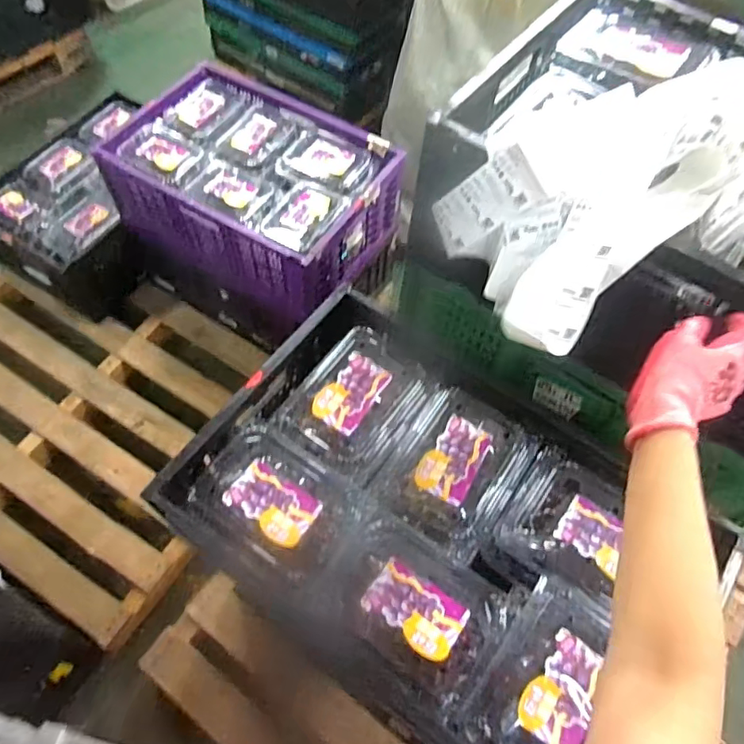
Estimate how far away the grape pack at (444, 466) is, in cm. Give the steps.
Endpoints: (490, 406), (414, 530)
True span ≈ 19.0 cm
Span in pixels = √((490 − 414)² + (530 − 406)²) = 145 px
Focal length ≈ 550 px
Distance = focal length × true span / span in pixels = 550 × 19.0 / 145 = 72.1 cm
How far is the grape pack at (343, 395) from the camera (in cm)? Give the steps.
Endpoints: (403, 352), (310, 456)
True span ≈ 19.0 cm
Span in pixels = √((403 − 310)² + (456 − 352)²) = 140 px
Distance = focal length × true span / span in pixels = 550 × 19.0 / 140 = 74.6 cm
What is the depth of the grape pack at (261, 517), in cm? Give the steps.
Endpoints: (203, 464), (337, 556)
True span ≈ 20.2 cm
Span in pixels = √((337 − 203)² + (556 − 464)²) = 163 px
Distance = focal length × true span / span in pixels = 550 × 20.2 / 163 = 68.2 cm
